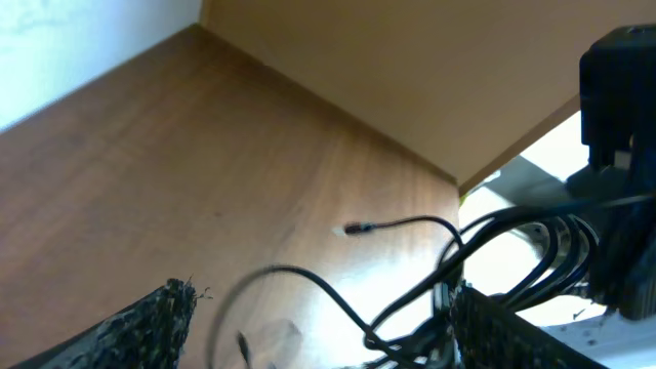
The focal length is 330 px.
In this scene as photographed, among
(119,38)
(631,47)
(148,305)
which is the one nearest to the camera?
(148,305)

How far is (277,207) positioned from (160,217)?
186 millimetres

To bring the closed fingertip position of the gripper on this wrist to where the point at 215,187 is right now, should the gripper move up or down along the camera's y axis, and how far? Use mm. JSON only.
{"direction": "up", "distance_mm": 30}

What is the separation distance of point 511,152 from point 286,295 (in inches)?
26.78

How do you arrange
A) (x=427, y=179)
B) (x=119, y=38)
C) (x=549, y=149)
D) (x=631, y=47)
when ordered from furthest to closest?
(x=549, y=149)
(x=427, y=179)
(x=119, y=38)
(x=631, y=47)

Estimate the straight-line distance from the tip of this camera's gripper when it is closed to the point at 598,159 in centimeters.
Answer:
14.9

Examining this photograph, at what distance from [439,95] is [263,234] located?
53.6 cm

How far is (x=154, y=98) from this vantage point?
0.607 metres

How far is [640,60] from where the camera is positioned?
0.118m

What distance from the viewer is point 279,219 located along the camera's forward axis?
0.568 metres

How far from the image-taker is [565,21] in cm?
64.5

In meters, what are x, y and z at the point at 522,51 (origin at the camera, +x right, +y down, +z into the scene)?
(0.407, -0.281, 0.695)

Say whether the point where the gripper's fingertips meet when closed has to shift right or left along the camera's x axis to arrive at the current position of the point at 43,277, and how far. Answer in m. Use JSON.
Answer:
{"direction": "left", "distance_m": 0.320}

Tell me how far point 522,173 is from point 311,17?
2460mm

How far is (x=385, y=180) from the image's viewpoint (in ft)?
2.542

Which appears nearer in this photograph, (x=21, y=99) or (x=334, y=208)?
(x=21, y=99)

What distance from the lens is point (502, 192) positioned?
9.092ft

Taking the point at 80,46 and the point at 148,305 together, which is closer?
the point at 148,305

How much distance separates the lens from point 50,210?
1.363 ft

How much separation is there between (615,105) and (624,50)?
0.077ft

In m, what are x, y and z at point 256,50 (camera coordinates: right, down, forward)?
(-0.181, -0.337, 0.832)

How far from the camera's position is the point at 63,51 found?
18.74 inches

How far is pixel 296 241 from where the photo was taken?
1.832 ft

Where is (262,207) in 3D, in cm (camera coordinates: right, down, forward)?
(-11.2, 3.8, 56.9)

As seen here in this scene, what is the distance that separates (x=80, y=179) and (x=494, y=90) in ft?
2.662

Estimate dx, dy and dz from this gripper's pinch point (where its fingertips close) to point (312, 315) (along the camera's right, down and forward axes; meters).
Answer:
(-0.024, 0.158, 0.395)

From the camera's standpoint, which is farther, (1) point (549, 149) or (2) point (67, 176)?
(1) point (549, 149)
